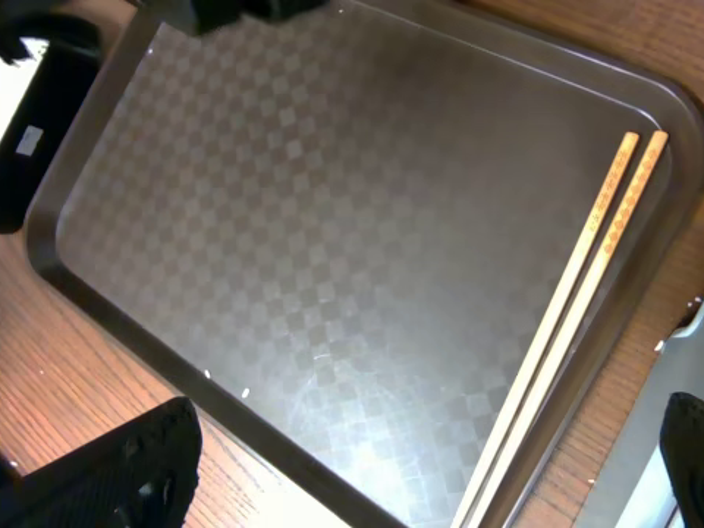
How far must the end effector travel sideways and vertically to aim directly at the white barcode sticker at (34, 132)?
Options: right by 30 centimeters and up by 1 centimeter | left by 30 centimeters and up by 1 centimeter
left by 30 centimeters and up by 1 centimeter

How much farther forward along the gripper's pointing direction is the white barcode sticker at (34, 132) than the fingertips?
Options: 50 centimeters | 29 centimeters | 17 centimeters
29 centimeters

